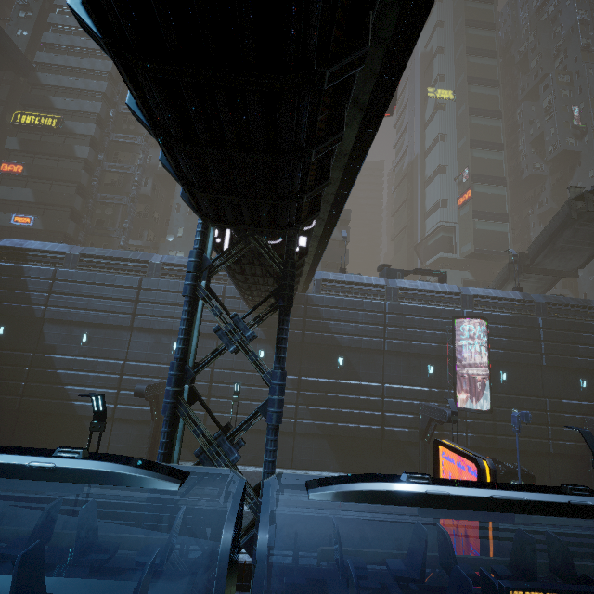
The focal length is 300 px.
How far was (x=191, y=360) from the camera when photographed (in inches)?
329

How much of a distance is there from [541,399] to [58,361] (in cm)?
3392

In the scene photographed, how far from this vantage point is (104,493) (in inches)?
563

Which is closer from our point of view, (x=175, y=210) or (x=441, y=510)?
(x=441, y=510)

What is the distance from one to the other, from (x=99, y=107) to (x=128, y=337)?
1220 inches

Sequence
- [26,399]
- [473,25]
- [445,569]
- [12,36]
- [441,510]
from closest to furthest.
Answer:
[445,569] < [441,510] < [26,399] < [12,36] < [473,25]

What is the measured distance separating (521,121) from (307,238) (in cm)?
6725

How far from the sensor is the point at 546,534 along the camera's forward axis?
558 centimetres

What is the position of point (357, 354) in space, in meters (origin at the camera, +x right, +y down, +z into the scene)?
(4.41, 4.14, 21.53)

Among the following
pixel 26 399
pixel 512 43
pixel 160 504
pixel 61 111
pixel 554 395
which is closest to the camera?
pixel 160 504

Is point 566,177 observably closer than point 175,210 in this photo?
No

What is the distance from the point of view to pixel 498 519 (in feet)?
19.1

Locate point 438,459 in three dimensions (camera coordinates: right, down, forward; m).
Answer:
(4.64, 5.34, 9.73)

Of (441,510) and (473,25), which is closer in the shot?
(441,510)

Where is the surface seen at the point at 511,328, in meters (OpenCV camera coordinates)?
(16.27, 2.35, 22.48)

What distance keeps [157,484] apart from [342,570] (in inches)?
131

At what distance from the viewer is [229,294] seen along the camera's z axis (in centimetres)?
2159

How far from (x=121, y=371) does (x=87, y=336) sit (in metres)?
3.49

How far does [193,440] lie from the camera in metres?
19.7

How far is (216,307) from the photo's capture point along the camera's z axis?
26.0 feet

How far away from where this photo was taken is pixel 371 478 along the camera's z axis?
15.9 feet

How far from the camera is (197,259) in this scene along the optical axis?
8070mm

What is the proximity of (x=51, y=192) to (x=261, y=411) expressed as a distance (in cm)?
3858
